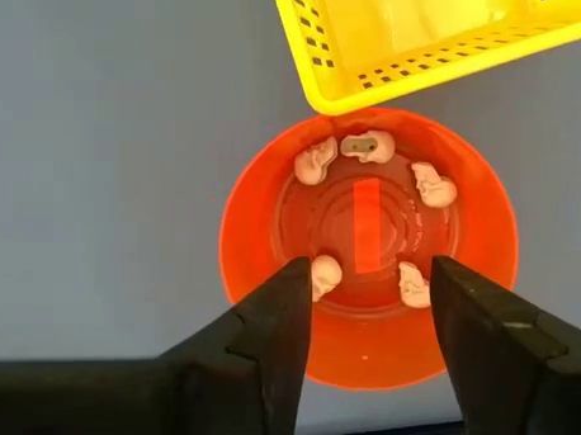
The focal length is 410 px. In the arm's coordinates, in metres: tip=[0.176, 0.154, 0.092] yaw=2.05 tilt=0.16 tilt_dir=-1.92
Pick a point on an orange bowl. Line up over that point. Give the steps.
Orange bowl: at (249, 195)
Where the gripper would land: (377, 199)
Gap right in the image ≈ -0.053 m
Gap up in the image ≈ 0.008 m
Image right, in the arm's axes = (cos(yaw), sin(yaw)) = (cos(2.05), sin(2.05)) = (-0.461, 0.887)
Image up, in the arm's axes = (-sin(yaw), cos(yaw)) = (-0.887, -0.461)
Move = gap right × image right + gap up × image up = -0.053 × (-0.461, 0.887) + 0.008 × (-0.887, -0.461) = (0.017, -0.051) m
Goal = tip + move = (0.176, 0.154) + (0.017, -0.051) = (0.193, 0.103) m
Length of the move = √(0.017² + (-0.051)²) = 0.054 m
Lined up before the move (within 0.02 m)? 0.054 ≥ 0.02, so no
